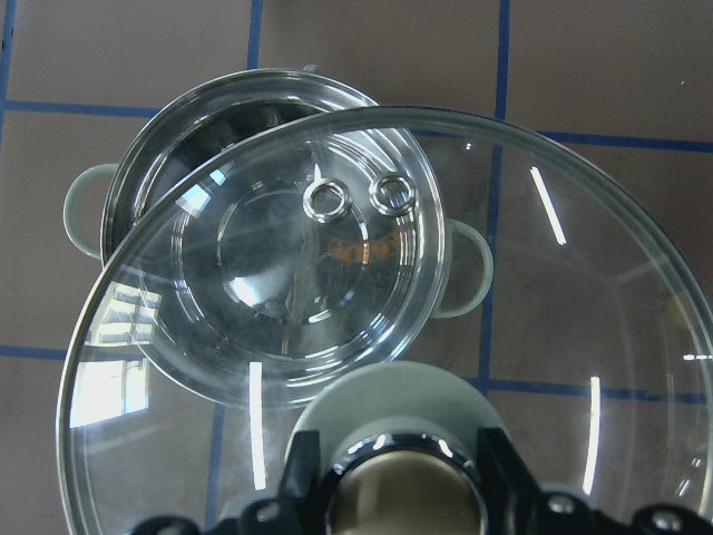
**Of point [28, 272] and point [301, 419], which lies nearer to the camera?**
Point [301, 419]

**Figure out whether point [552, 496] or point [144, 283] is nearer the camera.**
Point [552, 496]

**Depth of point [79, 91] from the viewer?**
~49.8cm

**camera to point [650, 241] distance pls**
~21.4cm

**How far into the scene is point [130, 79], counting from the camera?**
~49.7cm

